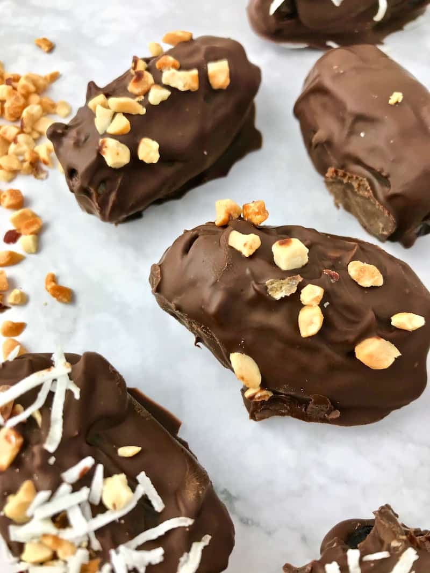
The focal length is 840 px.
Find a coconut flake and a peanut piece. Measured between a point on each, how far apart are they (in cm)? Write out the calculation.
Coconut flake: pixel (159, 531), depth ≈ 15.8 cm
Peanut piece: pixel (377, 353), depth ≈ 16.0 cm
Gap in the image plane ≈ 5.3 cm
Depth gap = 16.0 - 15.8 = 0.2 cm
Distance = sqrt(gap in the image plane^2 + depth gap^2) = sqrt(5.3^2 + 0.2^2) = 5.3 cm
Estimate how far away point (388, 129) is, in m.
0.175
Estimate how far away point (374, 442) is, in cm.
18.5
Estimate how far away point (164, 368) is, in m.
0.188
